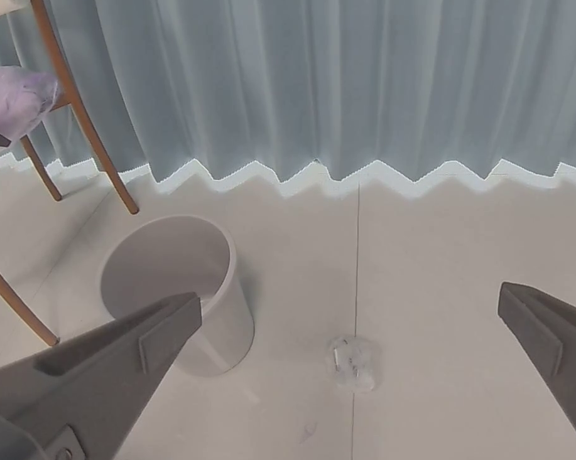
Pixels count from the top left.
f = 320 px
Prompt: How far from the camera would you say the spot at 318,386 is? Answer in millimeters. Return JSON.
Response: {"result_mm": 563}

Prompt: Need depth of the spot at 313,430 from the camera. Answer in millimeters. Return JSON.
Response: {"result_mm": 520}

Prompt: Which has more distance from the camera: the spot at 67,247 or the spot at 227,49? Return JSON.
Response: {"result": "spot at 67,247"}

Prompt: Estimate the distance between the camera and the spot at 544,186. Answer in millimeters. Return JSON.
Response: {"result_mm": 690}

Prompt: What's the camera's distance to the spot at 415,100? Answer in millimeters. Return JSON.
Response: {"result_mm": 671}

